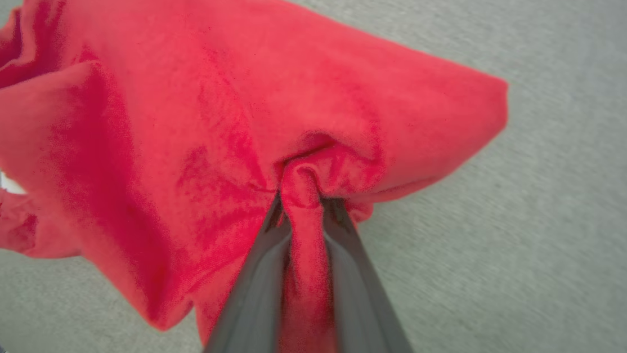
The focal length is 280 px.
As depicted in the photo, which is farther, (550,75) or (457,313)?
(550,75)

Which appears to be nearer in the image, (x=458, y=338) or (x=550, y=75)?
(x=458, y=338)

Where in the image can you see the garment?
(198, 117)

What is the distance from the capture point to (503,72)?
0.514ft

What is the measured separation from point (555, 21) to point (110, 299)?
0.305 metres

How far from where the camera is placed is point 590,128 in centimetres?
15.3

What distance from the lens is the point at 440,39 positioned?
15.9cm

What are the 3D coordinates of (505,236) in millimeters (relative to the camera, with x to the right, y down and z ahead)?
(97, 30, 140)

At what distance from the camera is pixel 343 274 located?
0.222 ft

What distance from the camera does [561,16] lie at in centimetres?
16.8

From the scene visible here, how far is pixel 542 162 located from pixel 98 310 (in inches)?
9.84

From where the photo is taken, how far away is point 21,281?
14.2 centimetres

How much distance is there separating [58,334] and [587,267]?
28.7cm

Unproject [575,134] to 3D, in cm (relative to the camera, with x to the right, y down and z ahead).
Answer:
(14.6, -2.3, 15.2)

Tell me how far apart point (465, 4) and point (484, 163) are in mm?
100

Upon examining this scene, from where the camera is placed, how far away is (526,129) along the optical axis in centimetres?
15.1

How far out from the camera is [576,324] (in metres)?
0.134
